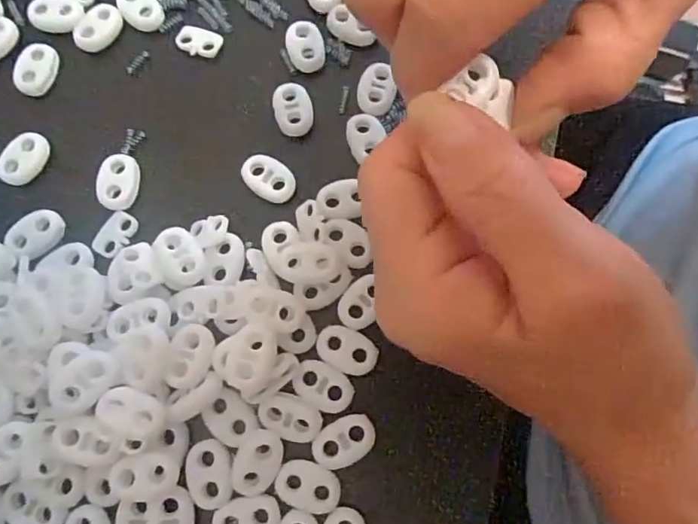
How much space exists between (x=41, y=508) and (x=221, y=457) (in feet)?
0.205

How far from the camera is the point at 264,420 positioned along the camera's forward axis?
7.47 inches

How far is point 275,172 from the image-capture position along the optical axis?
0.211 metres

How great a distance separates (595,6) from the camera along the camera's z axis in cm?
13.8

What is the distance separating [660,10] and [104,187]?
19.3cm

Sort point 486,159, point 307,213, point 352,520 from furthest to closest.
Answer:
1. point 307,213
2. point 352,520
3. point 486,159

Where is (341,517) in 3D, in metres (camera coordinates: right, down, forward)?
(-0.002, 0.085, 0.183)

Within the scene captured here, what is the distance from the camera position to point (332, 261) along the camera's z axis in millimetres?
197

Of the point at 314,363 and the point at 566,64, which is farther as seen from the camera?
the point at 314,363

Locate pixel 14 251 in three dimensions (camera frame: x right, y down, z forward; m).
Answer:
(-0.126, -0.004, 0.205)

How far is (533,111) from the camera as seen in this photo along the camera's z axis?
0.145m

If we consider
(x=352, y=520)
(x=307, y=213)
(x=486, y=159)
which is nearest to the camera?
(x=486, y=159)

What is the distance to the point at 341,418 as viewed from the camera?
7.55 inches

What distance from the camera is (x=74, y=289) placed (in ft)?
0.628

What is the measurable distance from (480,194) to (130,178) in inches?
5.87

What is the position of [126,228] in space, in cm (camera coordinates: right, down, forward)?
(-8.6, -1.3, 21.1)

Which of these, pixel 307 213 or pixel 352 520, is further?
pixel 307 213

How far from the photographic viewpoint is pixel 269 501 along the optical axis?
0.186 m

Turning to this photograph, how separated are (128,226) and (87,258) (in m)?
0.019

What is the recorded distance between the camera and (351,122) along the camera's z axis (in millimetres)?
217

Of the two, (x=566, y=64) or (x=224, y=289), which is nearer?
(x=566, y=64)

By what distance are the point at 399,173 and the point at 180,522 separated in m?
0.137

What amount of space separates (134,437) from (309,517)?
6.4 cm
